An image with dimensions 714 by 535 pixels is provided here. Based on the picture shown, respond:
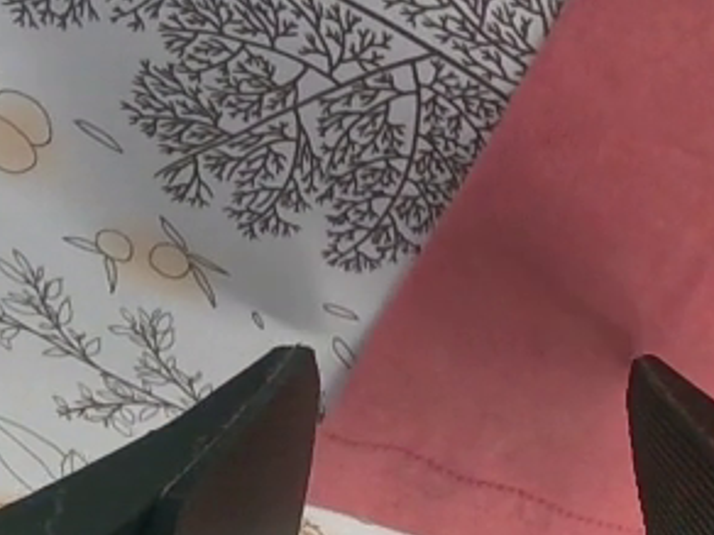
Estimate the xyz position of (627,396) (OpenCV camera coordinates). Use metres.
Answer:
(0.043, 0.021, 0.149)

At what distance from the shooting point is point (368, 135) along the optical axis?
0.453 feet

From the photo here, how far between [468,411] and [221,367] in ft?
0.142

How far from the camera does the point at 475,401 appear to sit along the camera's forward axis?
162 mm

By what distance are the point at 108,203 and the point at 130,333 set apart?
0.085 ft

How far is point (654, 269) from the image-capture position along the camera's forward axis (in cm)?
13.9

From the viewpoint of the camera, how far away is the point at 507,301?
149 millimetres

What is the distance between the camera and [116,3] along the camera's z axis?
0.134 meters

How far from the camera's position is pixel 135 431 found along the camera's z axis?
0.183 meters

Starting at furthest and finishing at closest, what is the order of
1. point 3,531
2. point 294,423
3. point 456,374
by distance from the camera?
point 456,374, point 294,423, point 3,531

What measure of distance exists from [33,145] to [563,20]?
3.20 inches

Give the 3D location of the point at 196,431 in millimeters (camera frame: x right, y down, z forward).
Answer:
(-18, 19, 112)

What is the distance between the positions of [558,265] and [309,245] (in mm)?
39

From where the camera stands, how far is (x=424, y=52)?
129 millimetres

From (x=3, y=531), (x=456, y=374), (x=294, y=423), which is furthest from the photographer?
(x=456, y=374)

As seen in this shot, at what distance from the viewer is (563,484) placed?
0.170 m

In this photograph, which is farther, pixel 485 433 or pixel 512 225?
pixel 485 433

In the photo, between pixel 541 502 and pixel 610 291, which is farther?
pixel 541 502

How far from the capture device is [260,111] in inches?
5.49

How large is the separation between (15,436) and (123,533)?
11.6 centimetres

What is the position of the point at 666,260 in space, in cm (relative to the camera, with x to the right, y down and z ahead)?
(4.6, -0.1, 13.7)

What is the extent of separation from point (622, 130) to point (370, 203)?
0.039m

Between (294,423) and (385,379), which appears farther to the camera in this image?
(385,379)
